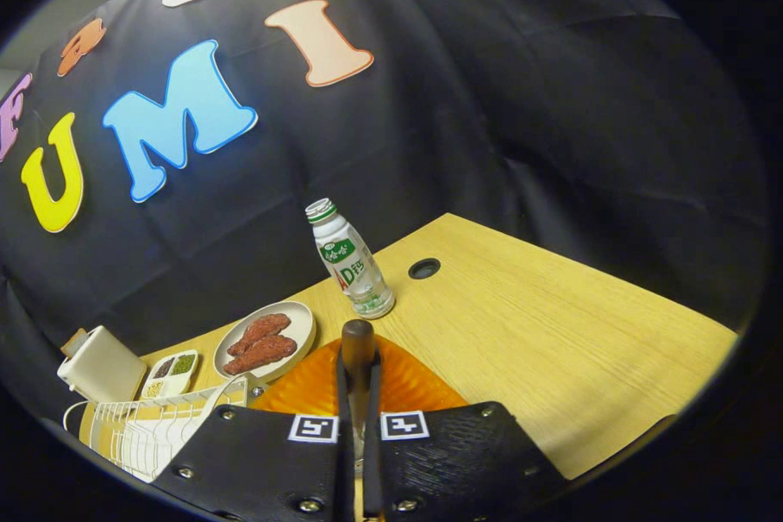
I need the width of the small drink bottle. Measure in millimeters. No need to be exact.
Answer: That'd be about 60 millimeters.
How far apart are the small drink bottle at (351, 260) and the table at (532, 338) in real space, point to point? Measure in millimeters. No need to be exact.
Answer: Around 233 millimeters, point to point.
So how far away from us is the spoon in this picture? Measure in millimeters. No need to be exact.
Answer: That's 107 millimeters.
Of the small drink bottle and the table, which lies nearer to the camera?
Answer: The table is in front.
